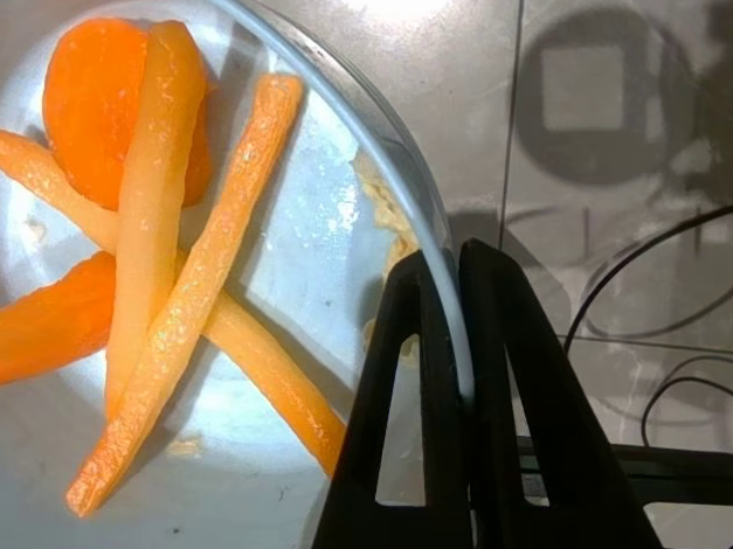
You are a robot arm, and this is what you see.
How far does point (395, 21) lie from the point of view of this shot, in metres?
0.648 metres.
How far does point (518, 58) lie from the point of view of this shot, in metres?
0.638 metres.
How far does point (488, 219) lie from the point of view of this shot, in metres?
0.689 metres.
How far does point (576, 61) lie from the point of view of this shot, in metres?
0.629 metres.
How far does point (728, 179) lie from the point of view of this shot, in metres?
0.635 metres.
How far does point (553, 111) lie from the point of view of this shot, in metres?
0.647 metres.
